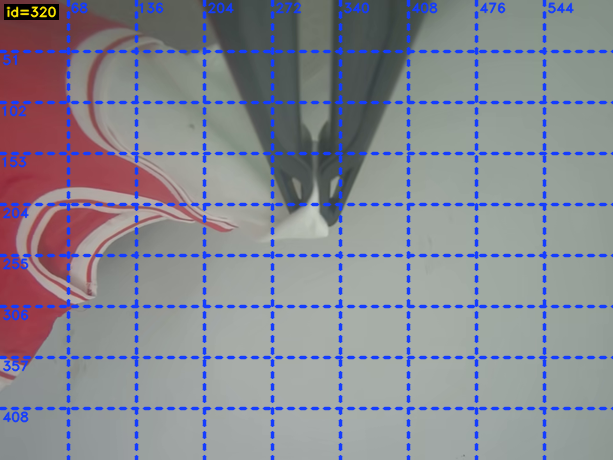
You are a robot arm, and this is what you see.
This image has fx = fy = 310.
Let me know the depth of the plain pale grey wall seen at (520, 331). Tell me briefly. That's 33.6 cm.
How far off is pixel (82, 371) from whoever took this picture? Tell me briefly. I'd say 53.5 cm.
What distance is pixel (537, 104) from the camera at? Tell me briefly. I'd say 42.3 cm.
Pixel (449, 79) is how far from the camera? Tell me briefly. Roughly 48.4 cm.
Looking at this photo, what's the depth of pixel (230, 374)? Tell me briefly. Somewhere near 43.5 cm.
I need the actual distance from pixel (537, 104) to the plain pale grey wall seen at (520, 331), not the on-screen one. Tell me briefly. Somewhere around 31.0 cm.
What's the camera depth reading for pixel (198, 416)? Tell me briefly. Depth: 43.0 cm.
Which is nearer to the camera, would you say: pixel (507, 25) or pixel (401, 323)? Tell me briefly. Pixel (401, 323), it seems.
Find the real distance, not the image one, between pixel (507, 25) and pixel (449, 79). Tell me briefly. roughly 13.2 cm
